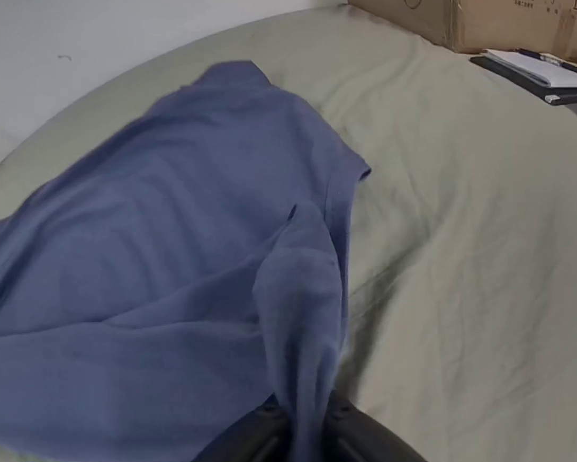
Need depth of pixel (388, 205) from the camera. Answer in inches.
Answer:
About 8.4 inches.
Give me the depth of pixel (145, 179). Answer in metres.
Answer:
Looks like 0.289 metres.
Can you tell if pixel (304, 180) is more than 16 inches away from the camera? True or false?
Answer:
False
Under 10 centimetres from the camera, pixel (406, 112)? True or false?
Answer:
False
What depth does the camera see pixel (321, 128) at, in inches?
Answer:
Approximately 11.0 inches.
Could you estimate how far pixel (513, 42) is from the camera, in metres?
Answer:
0.377 metres from the camera.
